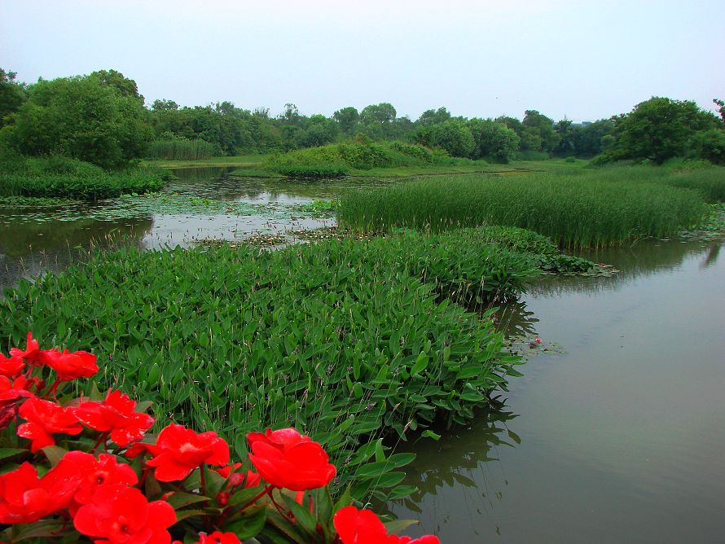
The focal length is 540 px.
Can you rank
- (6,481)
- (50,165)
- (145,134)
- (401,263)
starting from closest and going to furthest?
(6,481) → (401,263) → (50,165) → (145,134)

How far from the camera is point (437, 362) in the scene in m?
3.07

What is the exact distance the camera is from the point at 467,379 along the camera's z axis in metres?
3.18

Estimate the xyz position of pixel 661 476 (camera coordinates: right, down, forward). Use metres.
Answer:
(1.57, 1.07, 2.86)

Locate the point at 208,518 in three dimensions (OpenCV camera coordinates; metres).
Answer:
(-0.29, 0.46, 1.03)

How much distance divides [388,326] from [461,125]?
47.0 m

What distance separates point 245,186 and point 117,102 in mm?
7332

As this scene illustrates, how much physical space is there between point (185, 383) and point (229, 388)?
0.85ft

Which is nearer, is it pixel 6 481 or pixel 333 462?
pixel 6 481

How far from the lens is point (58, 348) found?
244 centimetres

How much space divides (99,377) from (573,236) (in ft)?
28.2

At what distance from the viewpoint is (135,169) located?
21.3 m

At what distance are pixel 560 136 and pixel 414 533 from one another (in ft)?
207

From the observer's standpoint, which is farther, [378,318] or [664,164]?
[664,164]

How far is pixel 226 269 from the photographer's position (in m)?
4.39

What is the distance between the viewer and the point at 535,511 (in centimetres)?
254

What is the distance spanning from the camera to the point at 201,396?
94.2 inches

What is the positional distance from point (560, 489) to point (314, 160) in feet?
97.2

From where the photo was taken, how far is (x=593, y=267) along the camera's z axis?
25.3 feet

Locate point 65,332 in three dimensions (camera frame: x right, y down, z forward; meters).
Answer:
(-1.56, 0.32, 2.87)

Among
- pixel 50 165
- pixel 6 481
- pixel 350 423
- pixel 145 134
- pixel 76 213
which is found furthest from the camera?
pixel 145 134

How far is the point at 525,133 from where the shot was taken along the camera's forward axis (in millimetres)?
58844

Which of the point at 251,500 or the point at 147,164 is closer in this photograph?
the point at 251,500
